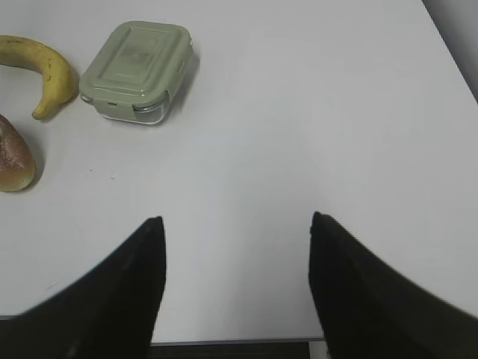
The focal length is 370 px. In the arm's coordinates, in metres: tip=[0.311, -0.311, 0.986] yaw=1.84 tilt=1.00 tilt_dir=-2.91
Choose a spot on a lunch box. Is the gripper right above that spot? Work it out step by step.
Lunch box: at (138, 69)
Where the gripper would land: (219, 339)
Gap right in the image ≈ -0.093 m
Gap up in the image ≈ 0.266 m
Image right, in the arm's axes = (cos(yaw), sin(yaw)) = (cos(1.84), sin(1.84)) = (-0.266, 0.964)
Image up, in the arm's axes = (-sin(yaw), cos(yaw)) = (-0.964, -0.266)
Move = gap right × image right + gap up × image up = -0.093 × (-0.266, 0.964) + 0.266 × (-0.964, -0.266) = (-0.232, -0.160) m
Goal = tip + move = (0.311, -0.311) + (-0.232, -0.160) = (0.079, -0.471) m
Length of the move = √((-0.232)² + (-0.160)²) = 0.282 m
Lined up (within 0.02 m)? 0.282 ≥ 0.02, so no
